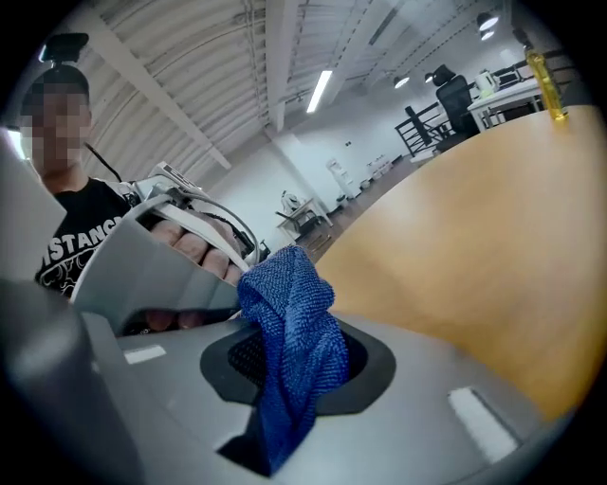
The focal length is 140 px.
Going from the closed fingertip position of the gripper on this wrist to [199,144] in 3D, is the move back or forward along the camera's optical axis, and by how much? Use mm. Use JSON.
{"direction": "forward", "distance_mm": 1855}

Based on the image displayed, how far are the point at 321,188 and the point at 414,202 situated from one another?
11.886ft

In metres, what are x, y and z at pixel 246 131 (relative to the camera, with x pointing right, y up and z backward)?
(-1.320, 2.515, -2.715)

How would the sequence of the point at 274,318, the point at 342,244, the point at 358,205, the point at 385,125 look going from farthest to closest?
the point at 385,125, the point at 358,205, the point at 342,244, the point at 274,318

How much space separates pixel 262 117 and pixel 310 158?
1559 millimetres

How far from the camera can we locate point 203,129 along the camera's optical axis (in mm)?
1809

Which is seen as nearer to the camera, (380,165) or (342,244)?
(342,244)

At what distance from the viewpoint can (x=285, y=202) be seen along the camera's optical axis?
9.869 ft

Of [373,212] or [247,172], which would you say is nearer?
[373,212]

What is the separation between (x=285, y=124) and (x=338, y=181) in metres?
2.109

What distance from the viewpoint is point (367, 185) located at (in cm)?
372.4

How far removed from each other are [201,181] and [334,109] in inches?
167.01

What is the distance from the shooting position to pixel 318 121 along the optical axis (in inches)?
130.51

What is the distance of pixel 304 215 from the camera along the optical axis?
3013 mm

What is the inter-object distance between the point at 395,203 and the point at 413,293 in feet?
0.806

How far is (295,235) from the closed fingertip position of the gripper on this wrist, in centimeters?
313.5

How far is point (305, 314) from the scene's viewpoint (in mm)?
72

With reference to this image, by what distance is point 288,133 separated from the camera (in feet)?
10.497

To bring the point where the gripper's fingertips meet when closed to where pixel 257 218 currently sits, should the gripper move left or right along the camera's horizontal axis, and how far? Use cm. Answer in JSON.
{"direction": "left", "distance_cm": 116.6}

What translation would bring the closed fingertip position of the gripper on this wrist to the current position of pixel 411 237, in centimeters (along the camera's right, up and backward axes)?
(16.1, 5.6, -6.8)

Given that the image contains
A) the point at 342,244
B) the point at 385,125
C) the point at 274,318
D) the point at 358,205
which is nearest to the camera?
the point at 274,318

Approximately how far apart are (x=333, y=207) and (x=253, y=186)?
2168 millimetres

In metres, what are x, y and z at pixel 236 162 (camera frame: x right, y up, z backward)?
(-1.699, 1.972, -3.205)

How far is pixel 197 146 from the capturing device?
7.008 ft

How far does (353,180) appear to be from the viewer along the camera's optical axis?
3.760 m

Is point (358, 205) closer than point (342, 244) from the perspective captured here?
No

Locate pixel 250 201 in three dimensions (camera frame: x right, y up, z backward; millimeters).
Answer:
(-1333, 973, -3461)
